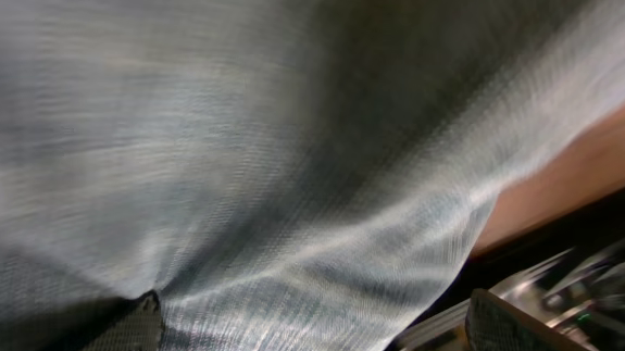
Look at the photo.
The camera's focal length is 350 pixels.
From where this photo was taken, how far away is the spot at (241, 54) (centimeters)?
6.3

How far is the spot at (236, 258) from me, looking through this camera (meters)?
0.100

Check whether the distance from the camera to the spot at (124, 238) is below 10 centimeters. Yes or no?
yes

